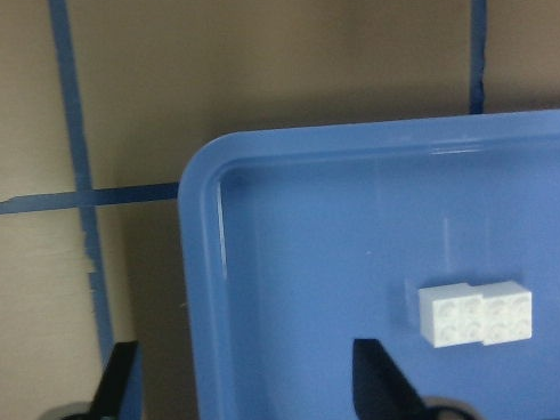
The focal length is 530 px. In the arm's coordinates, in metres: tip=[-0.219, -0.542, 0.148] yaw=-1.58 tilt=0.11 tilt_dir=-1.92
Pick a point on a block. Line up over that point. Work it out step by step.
Block: pixel (449, 308)
Where the gripper would land: (202, 243)
Offset right in the image ≈ 0.151 m
Offset up in the image ≈ -0.050 m
Image right, in the arm's axes = (cos(yaw), sin(yaw)) = (cos(-1.58), sin(-1.58)) = (-0.009, -1.000)
Image up, in the arm's axes = (-sin(yaw), cos(yaw)) = (1.000, -0.009)
Move = offset right · image right + offset up · image up = 0.151 · (-0.009, -1.000) + (-0.050) · (1.000, -0.009) = (-0.051, -0.151) m
Target = tip + move = (-0.219, -0.542) + (-0.051, -0.151) = (-0.270, -0.693) m
Length of the move = √((-0.051)² + (-0.151)²) = 0.159 m
Lined up before the move (within 0.02 m)? 0.159 ≥ 0.02, so no
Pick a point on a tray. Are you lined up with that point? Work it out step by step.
Tray: pixel (318, 228)
Where the gripper would land: (202, 243)
Offset right in the image ≈ 0.075 m
Offset up in the image ≈ -0.001 m
Image right, in the arm's axes = (cos(yaw), sin(yaw)) = (cos(-1.58), sin(-1.58)) = (-0.009, -1.000)
Image up, in the arm's axes = (-sin(yaw), cos(yaw)) = (1.000, -0.009)
Move = offset right · image right + offset up · image up = 0.075 · (-0.009, -1.000) + (-0.001) · (1.000, -0.009) = (-0.002, -0.075) m
Target = tip + move = (-0.219, -0.542) + (-0.002, -0.075) = (-0.221, -0.617) m
Length of the move = √((-0.002)² + (-0.075)²) = 0.075 m
Lined up (within 0.02 m)? 0.075 ≥ 0.02, so no
